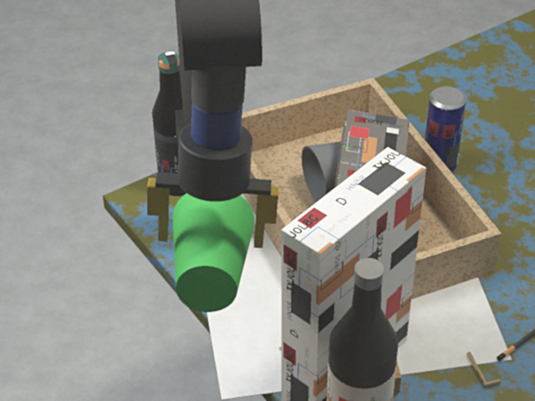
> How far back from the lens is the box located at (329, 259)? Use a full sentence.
The distance from the camera to the box located at (329, 259) is 1.23 metres.
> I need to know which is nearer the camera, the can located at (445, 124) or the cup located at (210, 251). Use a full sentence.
Between the can located at (445, 124) and the cup located at (210, 251), the one more in the foreground is the cup.
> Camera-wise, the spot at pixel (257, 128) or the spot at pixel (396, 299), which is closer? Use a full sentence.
Between the spot at pixel (257, 128) and the spot at pixel (396, 299), the one closer to the camera is the spot at pixel (396, 299).
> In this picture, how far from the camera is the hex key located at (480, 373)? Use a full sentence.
Seen from the camera, the hex key located at (480, 373) lies at a depth of 1.47 metres.
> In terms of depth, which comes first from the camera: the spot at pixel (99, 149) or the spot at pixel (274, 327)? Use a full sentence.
Between the spot at pixel (99, 149) and the spot at pixel (274, 327), the one closer to the camera is the spot at pixel (274, 327).
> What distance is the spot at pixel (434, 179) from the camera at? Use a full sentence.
The distance between the lens and the spot at pixel (434, 179) is 1.67 metres.
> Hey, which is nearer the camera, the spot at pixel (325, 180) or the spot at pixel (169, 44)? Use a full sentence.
When the spot at pixel (325, 180) and the spot at pixel (169, 44) are compared by distance to the camera, the closer is the spot at pixel (325, 180).
